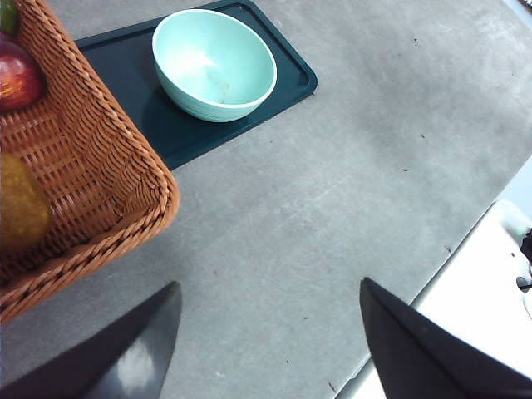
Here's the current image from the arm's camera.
**How far should the jaws open to grab the bowl? Use inches.**
4.7 inches.

**What is the depth value of the wicker basket? Use inches.**
12.5 inches.

**What's the camera depth reading for the bowl? Use inches.**
16.7 inches.

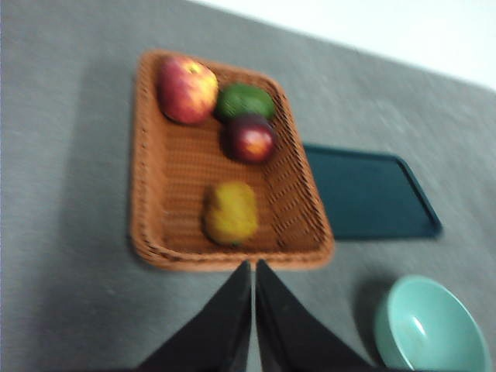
**How far should the jaws open to grab the apple at (188, 85)? Use inches.**
2.7 inches.

**What is the depth value of the bowl at (426, 329)? Use inches.**
16.3 inches.

**What's the camera depth reading for the green fruit? Use inches.**
17.5 inches.

